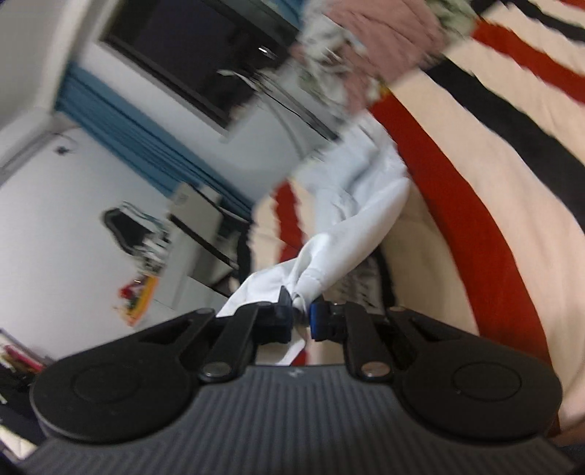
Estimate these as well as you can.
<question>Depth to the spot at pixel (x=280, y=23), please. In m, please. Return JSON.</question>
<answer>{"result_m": 1.51}</answer>
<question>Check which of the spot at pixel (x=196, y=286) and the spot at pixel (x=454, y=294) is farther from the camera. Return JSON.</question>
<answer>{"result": "spot at pixel (x=196, y=286)"}</answer>
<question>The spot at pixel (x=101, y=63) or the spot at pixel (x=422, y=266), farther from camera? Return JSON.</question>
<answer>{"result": "spot at pixel (x=101, y=63)"}</answer>
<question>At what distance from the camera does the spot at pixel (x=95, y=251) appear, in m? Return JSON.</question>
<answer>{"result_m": 1.45}</answer>
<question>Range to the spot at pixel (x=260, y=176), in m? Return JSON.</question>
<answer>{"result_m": 2.19}</answer>
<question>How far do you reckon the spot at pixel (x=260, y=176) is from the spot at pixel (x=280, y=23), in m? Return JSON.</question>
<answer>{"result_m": 1.23}</answer>
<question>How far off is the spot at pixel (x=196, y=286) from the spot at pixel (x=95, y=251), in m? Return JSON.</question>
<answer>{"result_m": 0.78}</answer>
